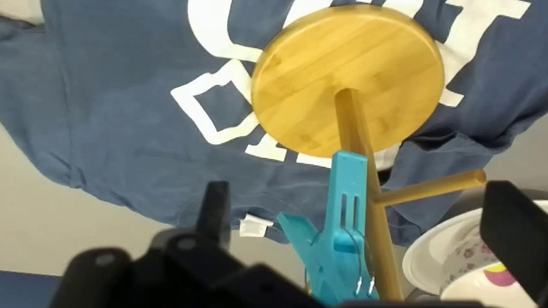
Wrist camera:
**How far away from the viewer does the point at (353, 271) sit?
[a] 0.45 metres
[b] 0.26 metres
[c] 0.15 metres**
b

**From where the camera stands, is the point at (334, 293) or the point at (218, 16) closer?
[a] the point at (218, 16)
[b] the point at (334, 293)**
b

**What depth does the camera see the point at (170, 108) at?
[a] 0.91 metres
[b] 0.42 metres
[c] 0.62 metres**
b

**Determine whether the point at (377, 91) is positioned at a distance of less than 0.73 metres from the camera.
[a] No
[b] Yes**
b

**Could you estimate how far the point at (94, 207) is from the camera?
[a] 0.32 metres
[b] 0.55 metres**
b

